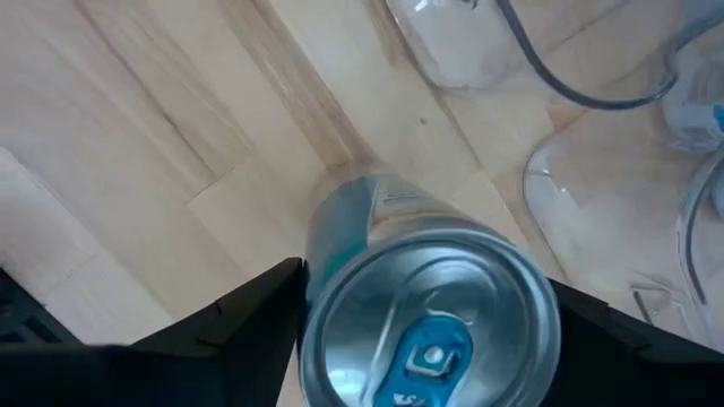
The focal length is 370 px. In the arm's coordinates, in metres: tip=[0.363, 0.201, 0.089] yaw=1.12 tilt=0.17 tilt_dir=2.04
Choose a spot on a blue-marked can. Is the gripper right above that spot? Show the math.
Blue-marked can: pixel (433, 334)
Going straight down, the gripper lands at: (399, 268)
Offset right in the picture ≈ -0.001 m
Offset up in the picture ≈ 0.003 m
Picture right, in the arm's axes = (cos(yaw), sin(yaw)) = (cos(1.12), sin(1.12)) = (0.436, 0.900)
Picture up, in the arm's axes = (-sin(yaw), cos(yaw)) = (-0.900, 0.436)
Move = offset right · picture right + offset up · picture up = -0.001 · (0.436, 0.900) + 0.003 · (-0.900, 0.436) = (-0.003, 0.000) m
Target = tip + move = (0.363, 0.201) + (-0.003, 0.000) = (0.360, 0.201) m
Length of the move = √((-0.003)² + 0.000²) = 0.003 m
Lined up (within 0.02 m)? 0.003 < 0.02, so yes
